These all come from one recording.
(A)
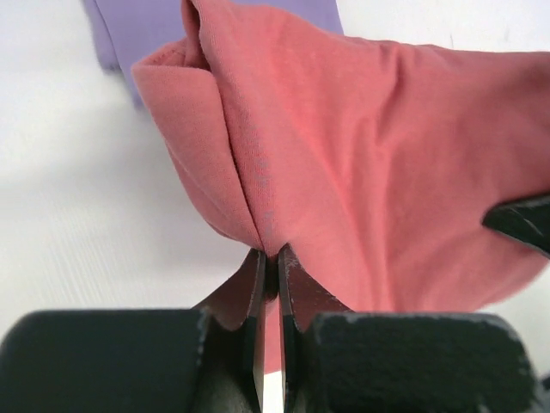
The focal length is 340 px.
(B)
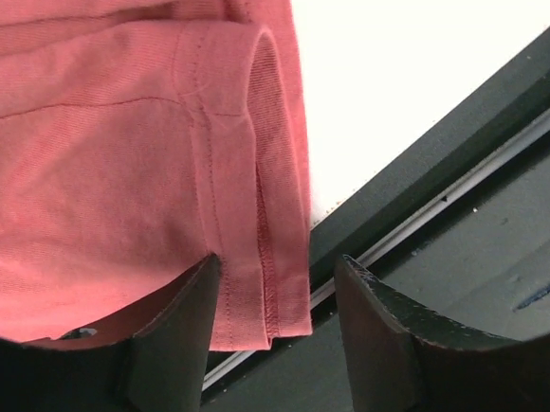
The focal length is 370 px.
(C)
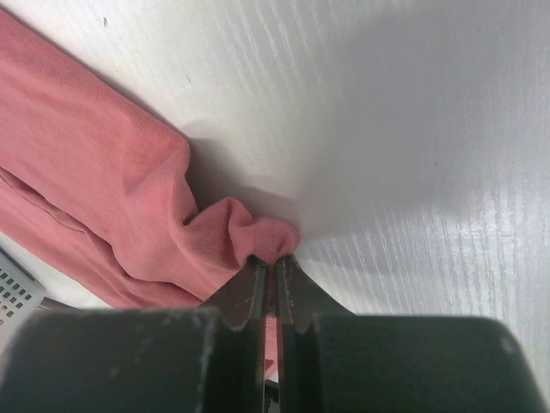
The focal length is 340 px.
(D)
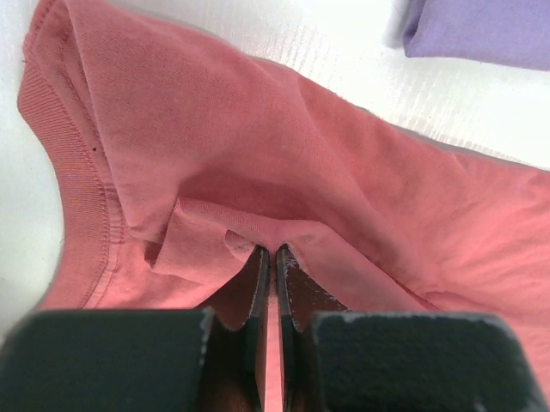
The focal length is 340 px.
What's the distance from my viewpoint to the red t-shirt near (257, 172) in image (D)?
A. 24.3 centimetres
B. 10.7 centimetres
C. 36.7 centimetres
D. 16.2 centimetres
D
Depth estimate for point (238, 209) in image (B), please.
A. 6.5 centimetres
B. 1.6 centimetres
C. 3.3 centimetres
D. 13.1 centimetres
D
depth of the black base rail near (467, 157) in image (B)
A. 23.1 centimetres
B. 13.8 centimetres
B
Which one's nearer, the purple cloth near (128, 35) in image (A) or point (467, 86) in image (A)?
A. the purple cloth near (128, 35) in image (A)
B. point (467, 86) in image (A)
B
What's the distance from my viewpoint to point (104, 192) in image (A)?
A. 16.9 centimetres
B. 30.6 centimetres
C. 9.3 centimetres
B
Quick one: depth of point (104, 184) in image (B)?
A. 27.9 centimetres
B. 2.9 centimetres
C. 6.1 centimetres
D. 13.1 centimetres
D
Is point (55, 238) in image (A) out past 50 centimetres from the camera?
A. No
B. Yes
A
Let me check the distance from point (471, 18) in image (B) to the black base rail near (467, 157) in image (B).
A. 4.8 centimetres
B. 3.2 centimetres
A
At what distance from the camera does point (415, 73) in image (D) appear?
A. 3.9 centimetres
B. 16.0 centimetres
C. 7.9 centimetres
B
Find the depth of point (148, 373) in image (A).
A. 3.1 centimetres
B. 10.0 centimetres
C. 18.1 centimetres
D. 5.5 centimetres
A
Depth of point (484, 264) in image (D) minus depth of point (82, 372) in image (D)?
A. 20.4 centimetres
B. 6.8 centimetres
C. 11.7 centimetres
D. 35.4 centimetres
A
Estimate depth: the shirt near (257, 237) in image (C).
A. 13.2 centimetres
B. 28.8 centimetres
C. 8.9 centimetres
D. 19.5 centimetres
A
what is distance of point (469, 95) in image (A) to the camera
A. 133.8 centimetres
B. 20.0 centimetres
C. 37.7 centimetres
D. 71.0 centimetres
B
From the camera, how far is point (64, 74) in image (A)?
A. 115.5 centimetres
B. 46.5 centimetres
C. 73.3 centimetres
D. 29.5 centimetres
D
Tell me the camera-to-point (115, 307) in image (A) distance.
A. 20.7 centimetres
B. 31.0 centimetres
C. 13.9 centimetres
B
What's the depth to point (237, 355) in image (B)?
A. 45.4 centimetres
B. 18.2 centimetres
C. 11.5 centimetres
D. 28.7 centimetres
B
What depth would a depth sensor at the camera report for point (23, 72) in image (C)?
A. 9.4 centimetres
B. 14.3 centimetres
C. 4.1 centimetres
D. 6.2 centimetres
B
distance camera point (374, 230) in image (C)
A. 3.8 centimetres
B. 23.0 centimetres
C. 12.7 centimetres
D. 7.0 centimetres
C
